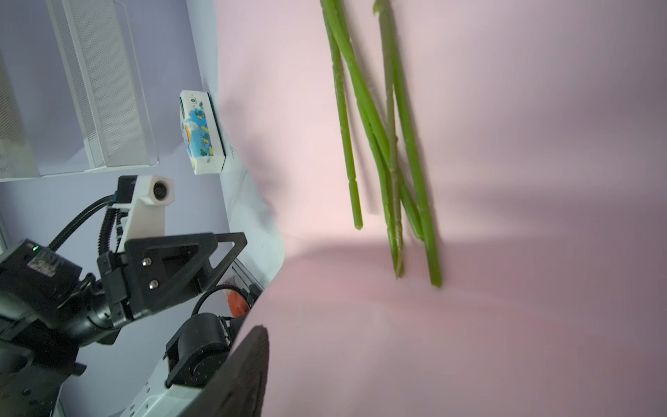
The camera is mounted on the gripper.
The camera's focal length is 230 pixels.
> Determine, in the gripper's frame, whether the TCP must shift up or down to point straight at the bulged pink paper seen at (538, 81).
Up.
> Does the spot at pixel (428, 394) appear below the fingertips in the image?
Yes.
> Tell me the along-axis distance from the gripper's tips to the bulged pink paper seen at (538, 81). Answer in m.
0.025 m.
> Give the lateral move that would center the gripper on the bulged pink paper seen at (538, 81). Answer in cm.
Right: 7.2 cm.
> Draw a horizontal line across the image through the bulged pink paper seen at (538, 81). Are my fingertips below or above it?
Below.
